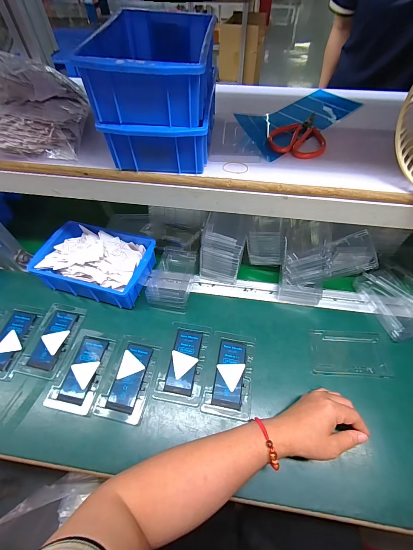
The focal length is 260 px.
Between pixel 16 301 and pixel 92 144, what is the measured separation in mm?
335

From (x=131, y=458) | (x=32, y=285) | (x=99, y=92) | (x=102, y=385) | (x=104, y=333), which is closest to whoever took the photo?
(x=99, y=92)

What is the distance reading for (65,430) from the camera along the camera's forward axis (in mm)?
381

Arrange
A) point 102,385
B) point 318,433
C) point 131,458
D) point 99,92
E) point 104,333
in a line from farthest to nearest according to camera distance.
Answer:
point 104,333, point 102,385, point 131,458, point 318,433, point 99,92

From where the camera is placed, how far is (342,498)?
346 millimetres

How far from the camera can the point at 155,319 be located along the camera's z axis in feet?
1.585

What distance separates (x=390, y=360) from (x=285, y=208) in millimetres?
308

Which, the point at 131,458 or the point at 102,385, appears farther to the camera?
the point at 102,385

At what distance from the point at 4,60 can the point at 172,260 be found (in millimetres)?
387

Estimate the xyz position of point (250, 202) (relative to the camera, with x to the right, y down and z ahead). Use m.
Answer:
(0.064, -0.106, 0.385)

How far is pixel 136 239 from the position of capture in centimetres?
53.3

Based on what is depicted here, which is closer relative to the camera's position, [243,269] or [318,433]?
[318,433]

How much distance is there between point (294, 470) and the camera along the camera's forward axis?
0.359 meters

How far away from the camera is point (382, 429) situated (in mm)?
390

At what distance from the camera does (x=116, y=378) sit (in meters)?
0.422

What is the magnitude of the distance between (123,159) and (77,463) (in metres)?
0.415

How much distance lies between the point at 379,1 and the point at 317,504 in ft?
3.536

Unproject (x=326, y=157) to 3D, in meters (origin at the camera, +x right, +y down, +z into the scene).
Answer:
(0.172, -0.169, 0.378)

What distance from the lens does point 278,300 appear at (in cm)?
50.7

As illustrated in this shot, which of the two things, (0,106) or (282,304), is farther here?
(282,304)

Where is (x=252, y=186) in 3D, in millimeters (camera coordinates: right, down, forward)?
(62, -118, 351)

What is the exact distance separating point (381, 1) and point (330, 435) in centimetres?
98.8

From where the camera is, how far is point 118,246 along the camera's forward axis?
0.507 m
